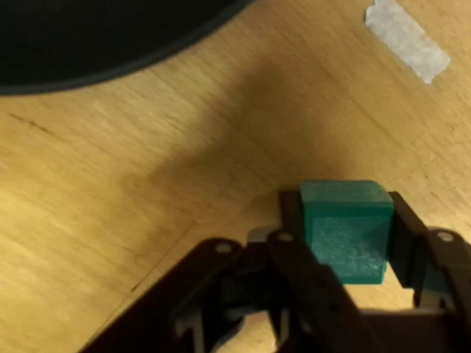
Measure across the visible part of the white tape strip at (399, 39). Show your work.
True size ≈ 1.4 cm
Endpoints: (389, 49), (417, 23)
Apparent size = √((417 − 389)² + (49 − 23)²) = 38 px
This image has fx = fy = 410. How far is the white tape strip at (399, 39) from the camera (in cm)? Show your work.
Depth = focal length × true size ÷ apparent size = 410 × 1.4 ÷ 38 = 15.1 cm
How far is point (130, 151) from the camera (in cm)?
16.5
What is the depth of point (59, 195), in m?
0.168
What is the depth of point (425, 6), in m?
0.156
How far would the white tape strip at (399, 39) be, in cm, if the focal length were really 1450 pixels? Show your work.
Depth = focal length × true size ÷ apparent size = 1450 × 1.4 ÷ 38 = 53.4 cm
